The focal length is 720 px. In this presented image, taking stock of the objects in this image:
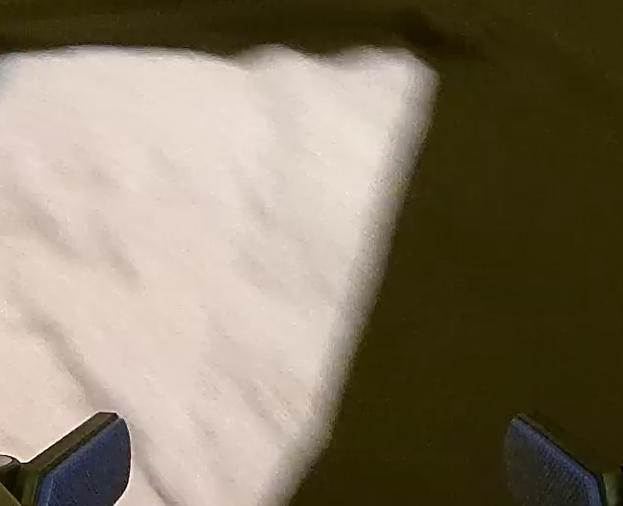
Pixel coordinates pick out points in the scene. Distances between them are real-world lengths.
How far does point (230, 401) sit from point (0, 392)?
0.472 ft

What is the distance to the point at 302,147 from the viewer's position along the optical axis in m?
0.485

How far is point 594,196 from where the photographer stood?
1.478ft

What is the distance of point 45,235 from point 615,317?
0.371 meters

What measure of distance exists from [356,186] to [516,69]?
16.0 cm

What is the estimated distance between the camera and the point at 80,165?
48.3 centimetres

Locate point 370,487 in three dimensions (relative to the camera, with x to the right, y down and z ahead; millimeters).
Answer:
(31, 125, 366)

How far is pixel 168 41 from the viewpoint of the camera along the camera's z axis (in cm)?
52.3

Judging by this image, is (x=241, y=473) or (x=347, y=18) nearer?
(x=241, y=473)

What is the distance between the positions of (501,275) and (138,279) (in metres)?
0.226

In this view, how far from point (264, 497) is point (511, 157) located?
0.273 metres

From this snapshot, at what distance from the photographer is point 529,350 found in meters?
0.401

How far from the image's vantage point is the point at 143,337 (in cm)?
42.2

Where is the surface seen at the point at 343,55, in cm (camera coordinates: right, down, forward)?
(2.4, -14.7, 51.9)

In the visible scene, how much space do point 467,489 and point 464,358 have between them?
77 millimetres

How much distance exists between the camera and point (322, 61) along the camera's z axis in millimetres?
518

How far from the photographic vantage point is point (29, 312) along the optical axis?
431mm

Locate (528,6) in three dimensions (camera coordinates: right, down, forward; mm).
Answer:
(176, -200, 537)

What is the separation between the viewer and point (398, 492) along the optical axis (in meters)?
0.364

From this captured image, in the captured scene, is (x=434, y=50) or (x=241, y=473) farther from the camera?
(x=434, y=50)
